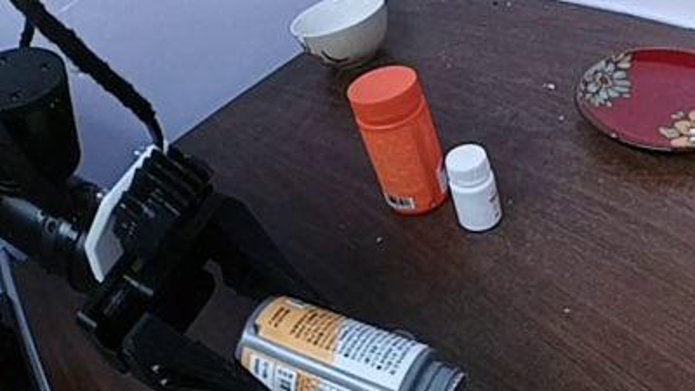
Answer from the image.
- the orange-capped bottle located at (386, 96) span: 11.6 centimeters.
- the orange-capped bottle located at (386, 96) physical width: 5.1 centimeters.
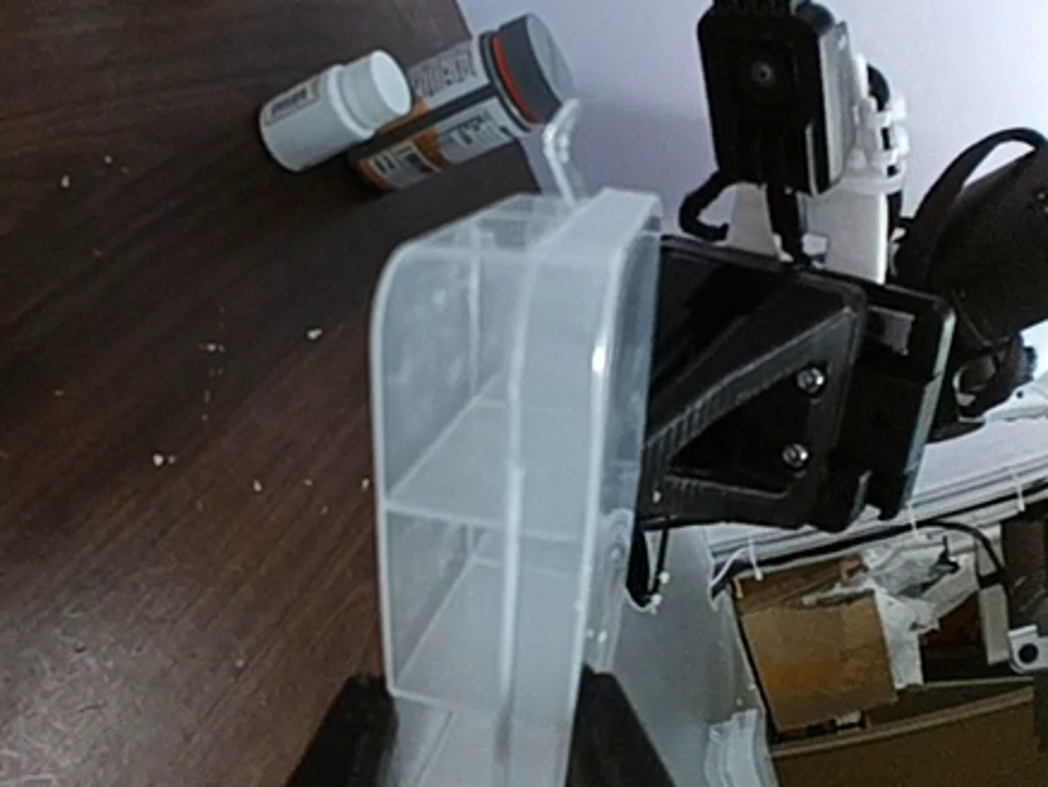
- the small white bottle span: 6.4 centimeters.
- the small white bottle physical width: 3.2 centimeters.
